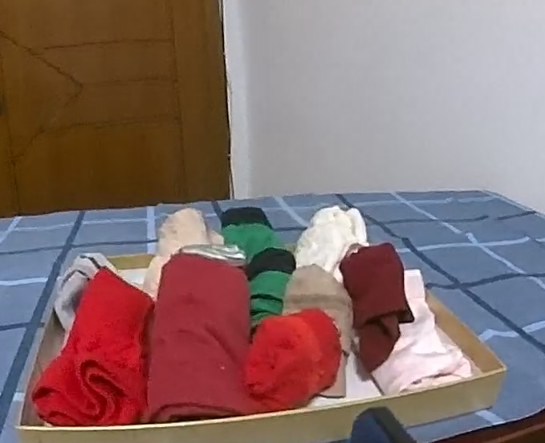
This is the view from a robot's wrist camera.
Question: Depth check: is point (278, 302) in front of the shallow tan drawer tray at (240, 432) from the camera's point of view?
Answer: No

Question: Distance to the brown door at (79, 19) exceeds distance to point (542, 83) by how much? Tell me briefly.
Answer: 533 mm farther.

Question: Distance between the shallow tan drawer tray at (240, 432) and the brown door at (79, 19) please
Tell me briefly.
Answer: Just about 1402 mm.

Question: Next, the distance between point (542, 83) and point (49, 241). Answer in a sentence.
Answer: I'd say 854 mm.

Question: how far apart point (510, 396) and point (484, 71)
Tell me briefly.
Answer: 770 mm or so.

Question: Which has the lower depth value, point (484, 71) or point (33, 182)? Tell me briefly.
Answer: Closer: point (484, 71)

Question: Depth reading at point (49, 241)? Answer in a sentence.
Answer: It's roughly 576 mm from the lens.

